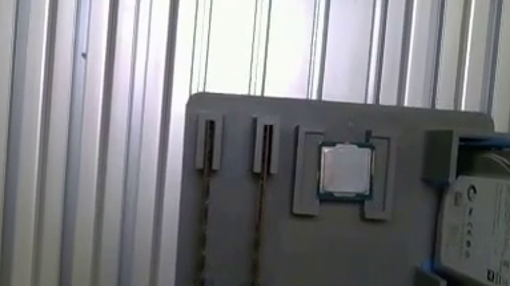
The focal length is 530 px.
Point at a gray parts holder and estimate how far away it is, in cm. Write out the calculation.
Pixel: (274, 257)
Edges: (178, 238), (431, 254)
Size in the image = √((431 - 178)² + (254 - 238)²) = 254 px
Physical size ≈ 16.9 cm
Distance from the camera = focal length × physical size / size in the image = 530 × 16.9 / 254 = 35.3 cm
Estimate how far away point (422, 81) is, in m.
0.352
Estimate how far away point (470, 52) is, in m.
0.352
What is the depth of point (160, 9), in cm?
34.6
